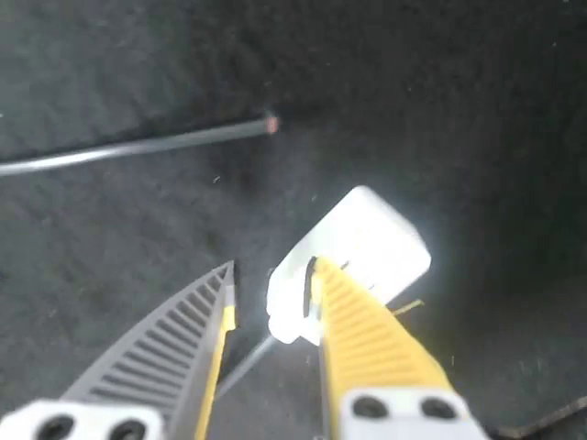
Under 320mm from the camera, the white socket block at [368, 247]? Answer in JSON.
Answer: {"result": true}
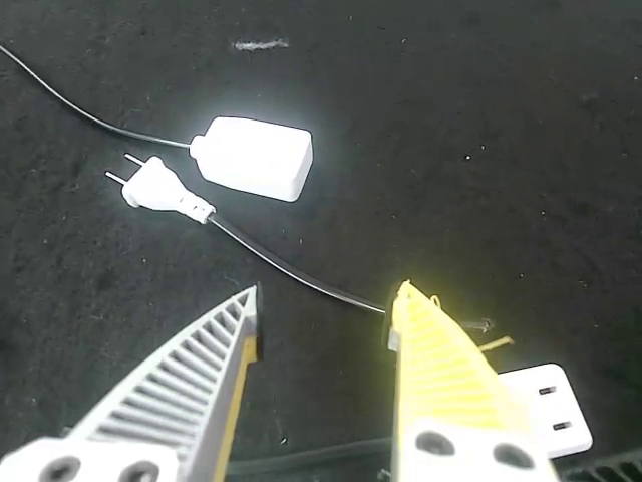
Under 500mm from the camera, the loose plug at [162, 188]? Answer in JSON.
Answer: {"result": true}
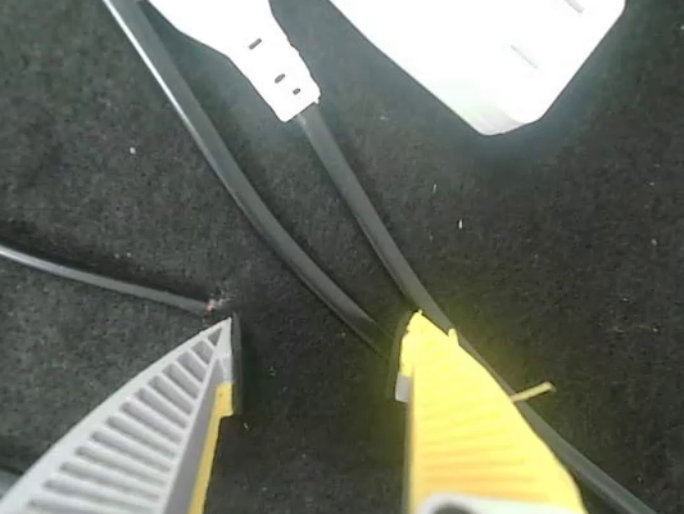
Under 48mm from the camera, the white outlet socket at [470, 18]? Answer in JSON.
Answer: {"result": false}
